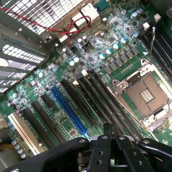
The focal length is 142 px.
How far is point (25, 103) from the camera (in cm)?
24.1
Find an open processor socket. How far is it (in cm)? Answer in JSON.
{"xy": [148, 95], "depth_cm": 22.6}
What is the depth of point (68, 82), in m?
0.23
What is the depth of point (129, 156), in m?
0.08
